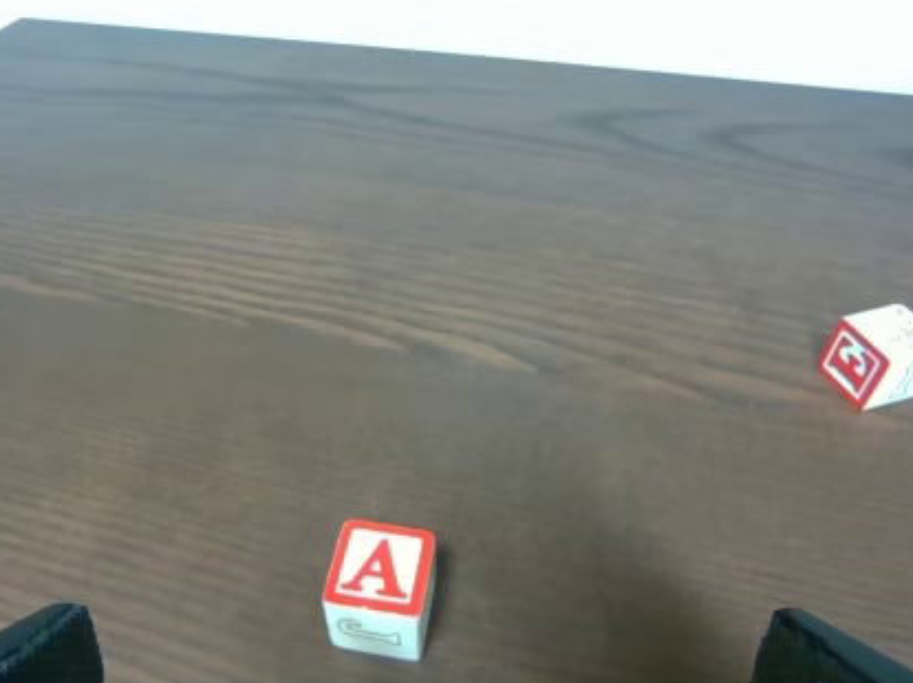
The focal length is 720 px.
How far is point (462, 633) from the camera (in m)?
0.24
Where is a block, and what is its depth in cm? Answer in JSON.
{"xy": [378, 598], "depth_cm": 21.3}
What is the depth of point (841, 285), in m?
0.36
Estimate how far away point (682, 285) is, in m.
0.36
